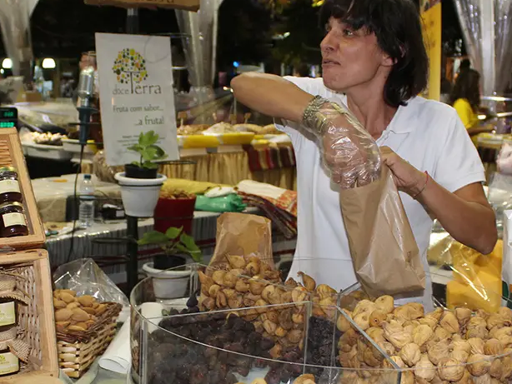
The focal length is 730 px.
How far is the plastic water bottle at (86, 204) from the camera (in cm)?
339.6
